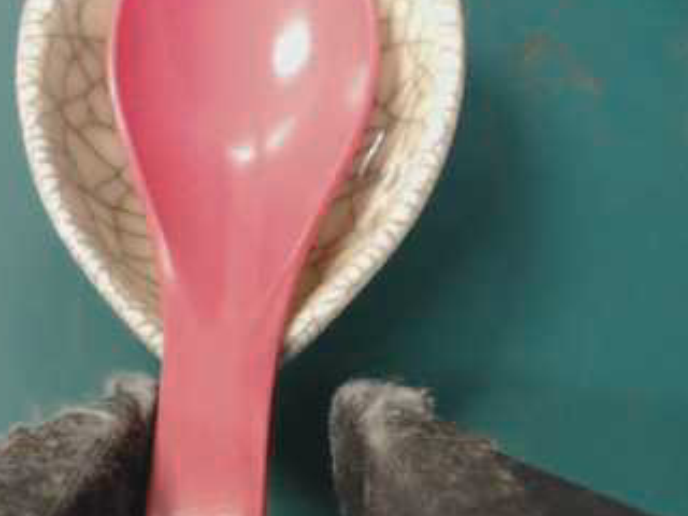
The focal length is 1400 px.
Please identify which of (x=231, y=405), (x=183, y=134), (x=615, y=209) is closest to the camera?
(x=231, y=405)

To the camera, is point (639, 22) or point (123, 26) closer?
point (123, 26)

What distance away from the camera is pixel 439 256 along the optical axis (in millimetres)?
214

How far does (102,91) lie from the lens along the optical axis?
202 millimetres

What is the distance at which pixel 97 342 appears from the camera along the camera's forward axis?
0.201 meters

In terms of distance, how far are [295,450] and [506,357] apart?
35 millimetres

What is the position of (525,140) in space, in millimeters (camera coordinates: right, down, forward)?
(29, -19, 228)

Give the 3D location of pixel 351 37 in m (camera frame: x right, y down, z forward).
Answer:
(0.001, -0.031, 0.199)

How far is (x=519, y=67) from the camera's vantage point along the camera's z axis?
23.7 cm

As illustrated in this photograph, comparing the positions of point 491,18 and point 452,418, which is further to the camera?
point 491,18

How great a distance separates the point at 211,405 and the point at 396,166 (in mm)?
47

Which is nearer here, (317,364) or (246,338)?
(246,338)

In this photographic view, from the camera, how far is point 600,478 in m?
0.195

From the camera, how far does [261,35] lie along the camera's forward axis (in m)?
0.201

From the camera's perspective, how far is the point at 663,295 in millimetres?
213

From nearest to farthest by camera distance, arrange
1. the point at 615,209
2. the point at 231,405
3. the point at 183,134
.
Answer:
the point at 231,405
the point at 183,134
the point at 615,209

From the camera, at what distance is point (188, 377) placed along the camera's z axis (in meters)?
0.171

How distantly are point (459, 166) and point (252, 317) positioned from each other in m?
0.059

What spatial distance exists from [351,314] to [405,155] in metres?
0.026

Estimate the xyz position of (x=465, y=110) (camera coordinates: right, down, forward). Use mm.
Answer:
(20, -24, 231)

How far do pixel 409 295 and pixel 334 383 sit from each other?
0.76 inches

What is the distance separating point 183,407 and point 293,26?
6.2 cm

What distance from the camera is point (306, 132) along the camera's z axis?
0.195 m
